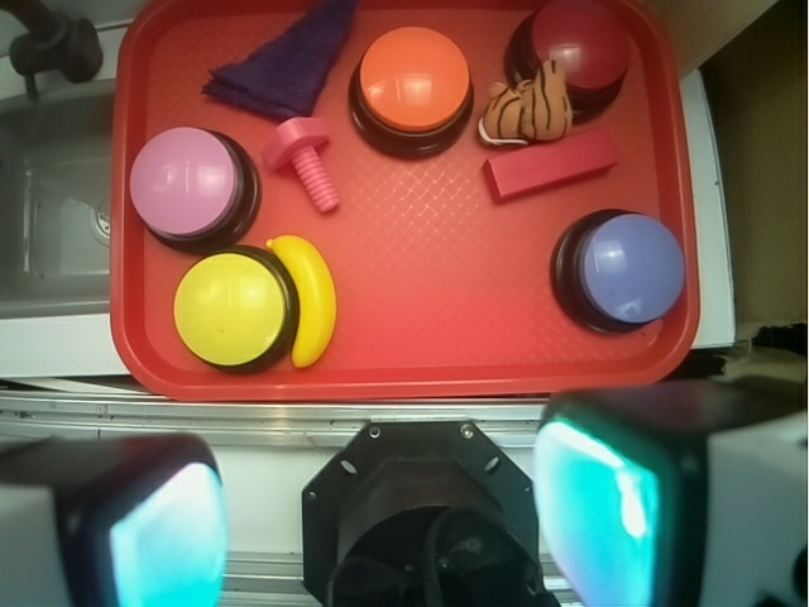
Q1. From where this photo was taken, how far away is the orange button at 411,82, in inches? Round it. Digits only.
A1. 10

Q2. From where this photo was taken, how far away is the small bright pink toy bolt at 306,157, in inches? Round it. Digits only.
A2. 11

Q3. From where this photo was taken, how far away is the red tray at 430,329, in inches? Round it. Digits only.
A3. 11

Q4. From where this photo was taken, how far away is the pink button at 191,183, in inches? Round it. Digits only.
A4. 10

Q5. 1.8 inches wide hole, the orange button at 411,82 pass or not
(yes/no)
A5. no

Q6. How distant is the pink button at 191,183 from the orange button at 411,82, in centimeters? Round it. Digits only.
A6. 15

